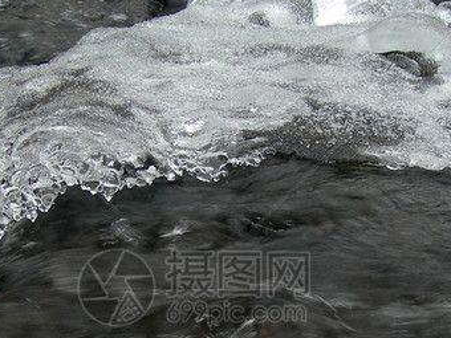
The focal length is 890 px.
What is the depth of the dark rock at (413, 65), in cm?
420.3
